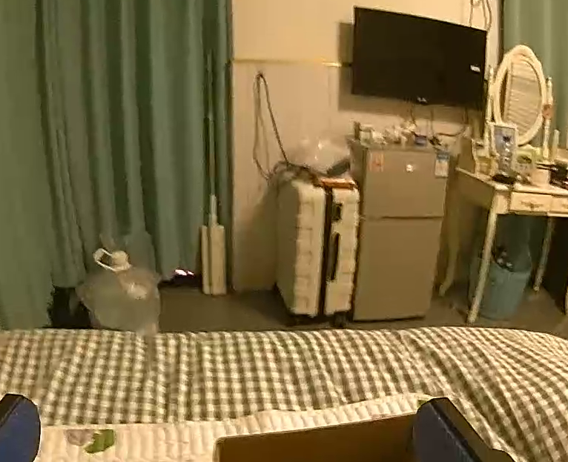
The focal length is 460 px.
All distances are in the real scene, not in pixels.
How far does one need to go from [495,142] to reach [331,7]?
1015 millimetres

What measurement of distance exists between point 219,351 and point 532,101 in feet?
7.43

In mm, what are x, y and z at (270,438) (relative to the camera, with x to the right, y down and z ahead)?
(-9, 190, 390)

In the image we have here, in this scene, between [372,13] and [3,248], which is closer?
[3,248]

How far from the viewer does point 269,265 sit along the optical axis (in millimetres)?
2367

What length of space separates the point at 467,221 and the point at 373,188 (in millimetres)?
689

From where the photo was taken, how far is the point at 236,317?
214.3 centimetres

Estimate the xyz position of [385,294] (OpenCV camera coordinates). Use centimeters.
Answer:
(47.1, 28.1, 204.6)

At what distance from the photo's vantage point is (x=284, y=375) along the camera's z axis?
606mm

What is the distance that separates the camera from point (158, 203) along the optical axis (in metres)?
2.19

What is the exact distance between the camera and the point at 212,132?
2.17 m

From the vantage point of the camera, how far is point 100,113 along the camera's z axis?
2.04 metres

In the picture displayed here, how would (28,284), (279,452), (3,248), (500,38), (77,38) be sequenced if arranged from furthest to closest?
(500,38), (77,38), (28,284), (3,248), (279,452)

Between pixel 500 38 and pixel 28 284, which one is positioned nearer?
pixel 28 284

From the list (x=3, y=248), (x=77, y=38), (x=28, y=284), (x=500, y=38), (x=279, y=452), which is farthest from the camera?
(x=500, y=38)

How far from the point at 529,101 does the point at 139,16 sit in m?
2.03

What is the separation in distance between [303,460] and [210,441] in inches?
5.00

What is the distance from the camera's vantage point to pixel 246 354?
0.64 m

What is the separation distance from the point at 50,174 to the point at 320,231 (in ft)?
4.36

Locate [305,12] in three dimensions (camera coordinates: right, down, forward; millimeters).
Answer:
(124, -1036, 1998)

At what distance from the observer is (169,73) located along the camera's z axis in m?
2.06

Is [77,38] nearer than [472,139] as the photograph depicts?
Yes

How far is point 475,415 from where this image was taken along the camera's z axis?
52.2cm
